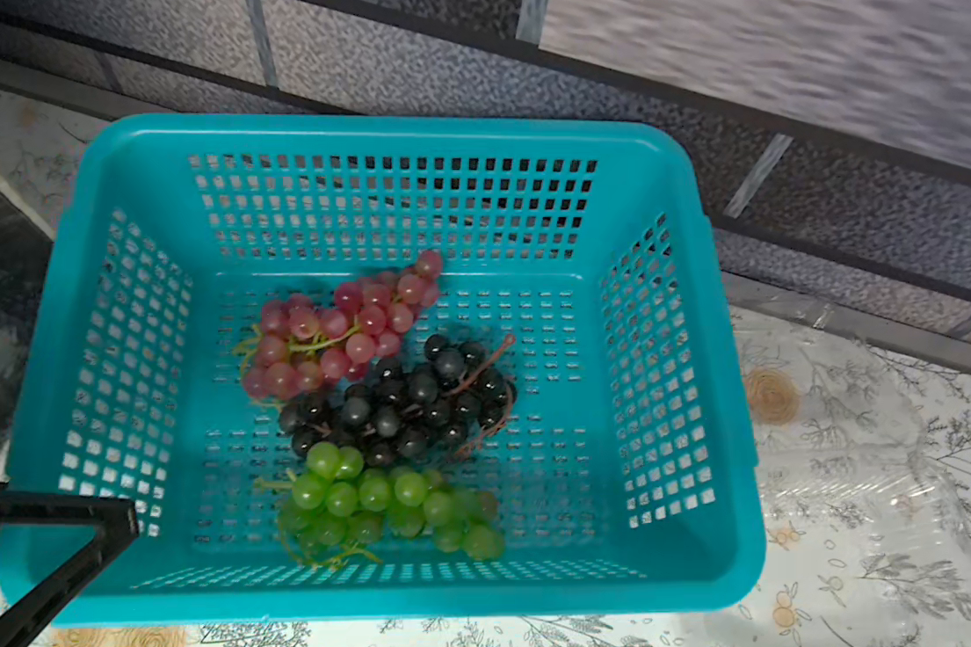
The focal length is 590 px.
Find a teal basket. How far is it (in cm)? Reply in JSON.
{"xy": [228, 211], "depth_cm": 38.9}
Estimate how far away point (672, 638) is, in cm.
36.4
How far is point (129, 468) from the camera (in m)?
0.337
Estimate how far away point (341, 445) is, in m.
0.364
